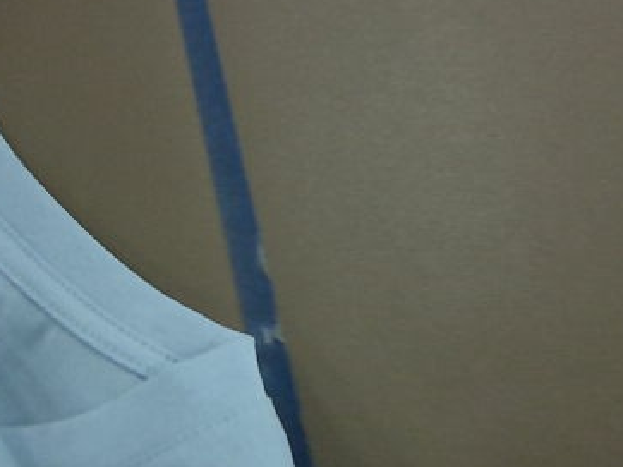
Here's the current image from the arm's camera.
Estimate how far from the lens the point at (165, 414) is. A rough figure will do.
I'd say 19cm.
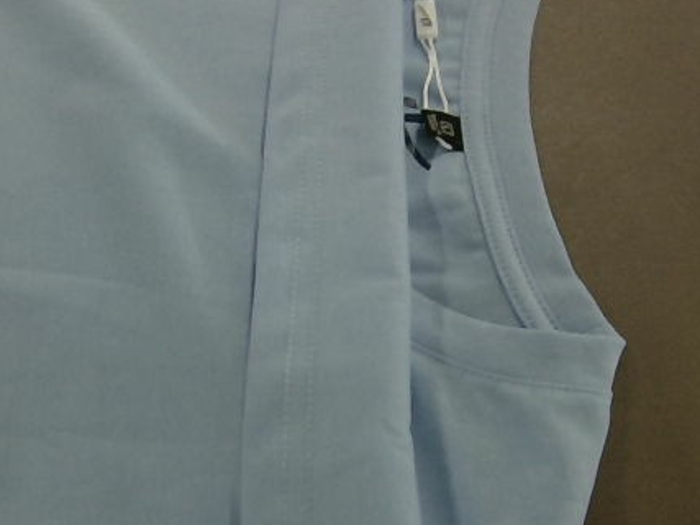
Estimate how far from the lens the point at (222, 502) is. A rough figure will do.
I'd say 21cm.
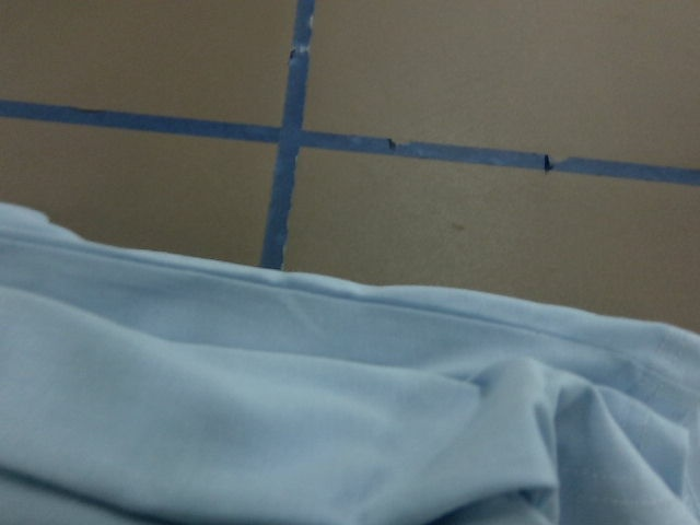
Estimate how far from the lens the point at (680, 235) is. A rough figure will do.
I'd say 24cm.
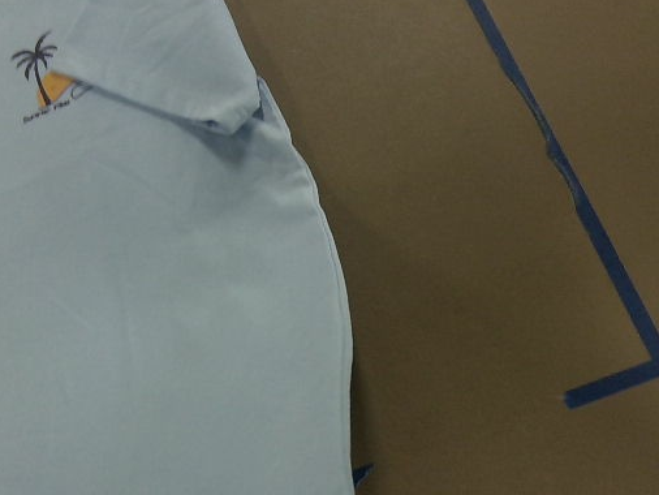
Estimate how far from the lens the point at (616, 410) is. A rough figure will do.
I'd say 35cm.
